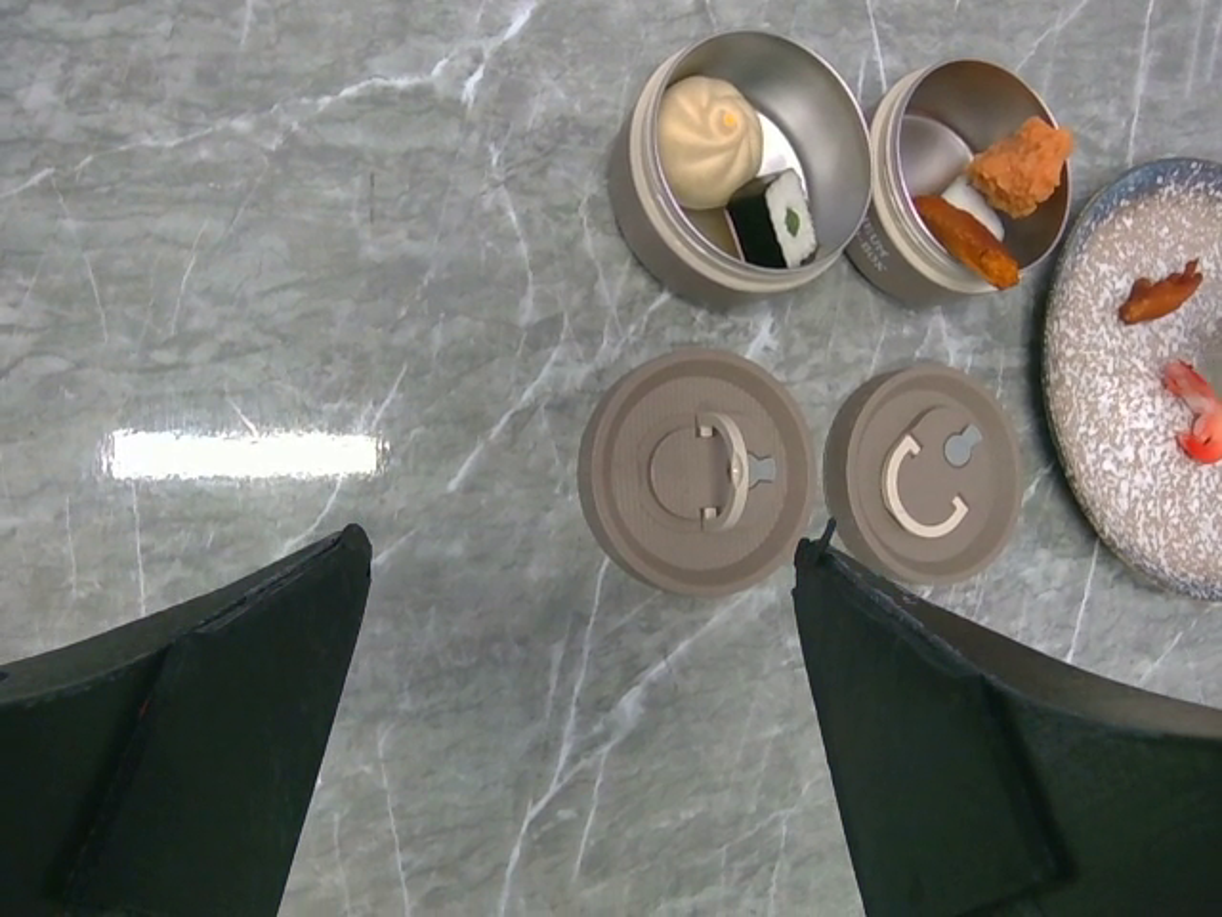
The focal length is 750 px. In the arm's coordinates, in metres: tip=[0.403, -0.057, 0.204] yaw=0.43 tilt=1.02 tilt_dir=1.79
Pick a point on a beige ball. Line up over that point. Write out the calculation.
Beige ball: at (711, 134)
Spot straight below the gripper: (456, 545)
Error right in the image ~ 0.098 m
Error up in the image ~ 0.182 m
Image right, in the arm's axes = (cos(yaw), sin(yaw)) = (cos(0.43), sin(0.43)) = (0.909, 0.417)
Image up, in the arm's axes = (-sin(yaw), cos(yaw)) = (-0.417, 0.909)
Move = error right * image right + error up * image up = 0.098 * (0.909, 0.417) + 0.182 * (-0.417, 0.909) = (0.013, 0.206) m
Target = tip + move = (0.403, -0.057) + (0.013, 0.206) = (0.416, 0.149) m
Distance to move = sqrt(0.013**2 + 0.206**2) = 0.206 m
Lined up to begin with (within 0.02 m)? 0.206 >= 0.02, so no
